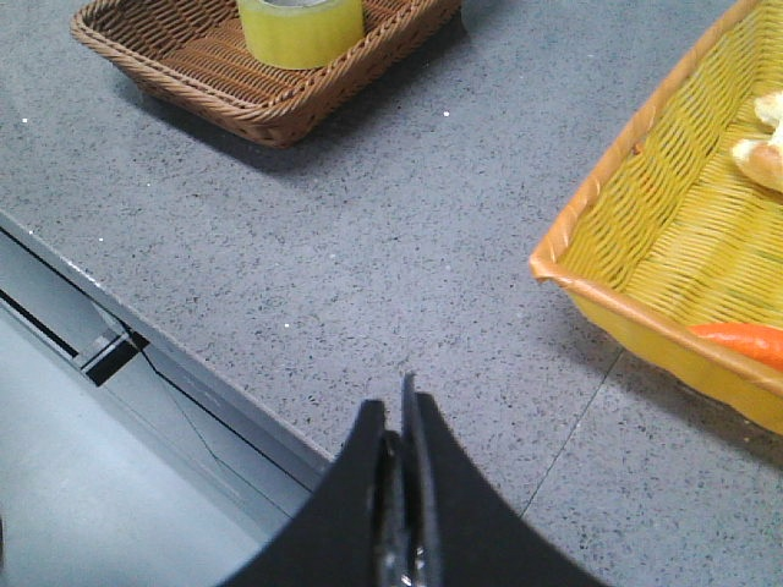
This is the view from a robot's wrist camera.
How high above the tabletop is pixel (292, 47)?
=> Roughly 0.036 m.
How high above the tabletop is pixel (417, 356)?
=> Roughly 0.000 m.
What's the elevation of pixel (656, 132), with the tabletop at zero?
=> Roughly 0.052 m.
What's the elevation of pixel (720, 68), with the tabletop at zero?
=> Roughly 0.051 m.
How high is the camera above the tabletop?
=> Roughly 0.312 m.
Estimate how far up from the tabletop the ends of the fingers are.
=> Roughly 0.201 m.
